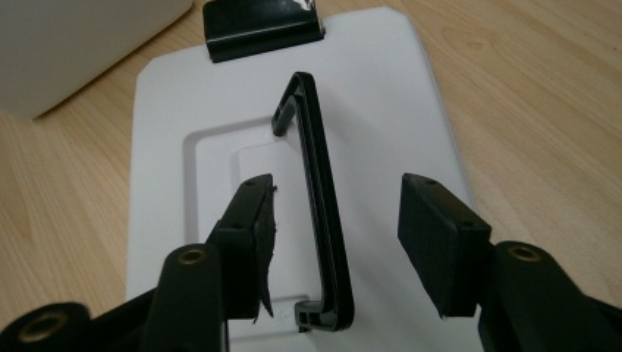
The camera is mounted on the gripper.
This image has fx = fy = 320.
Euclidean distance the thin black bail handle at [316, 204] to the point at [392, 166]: 0.06 meters.
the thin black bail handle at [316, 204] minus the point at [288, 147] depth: -0.05 meters.
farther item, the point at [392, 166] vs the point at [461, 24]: The point at [461, 24].
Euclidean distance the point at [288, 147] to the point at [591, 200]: 0.16 meters.
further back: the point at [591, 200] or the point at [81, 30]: The point at [81, 30].
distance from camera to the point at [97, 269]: 0.19 meters.
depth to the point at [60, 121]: 0.23 meters.
